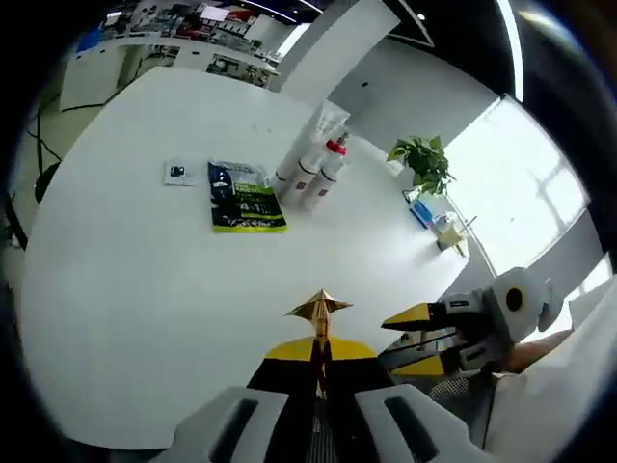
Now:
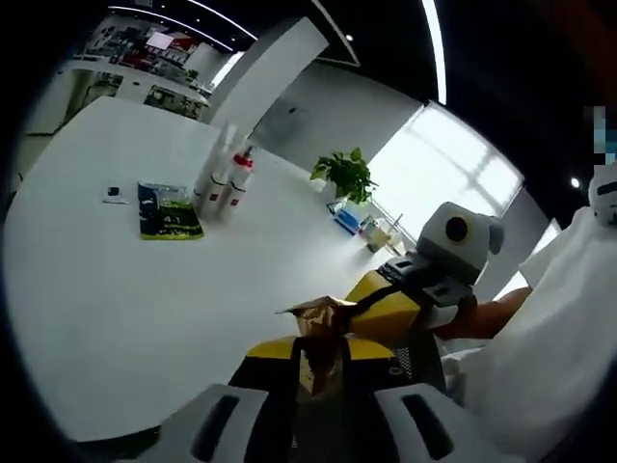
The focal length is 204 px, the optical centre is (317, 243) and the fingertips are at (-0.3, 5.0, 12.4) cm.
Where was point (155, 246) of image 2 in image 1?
[230, 239]
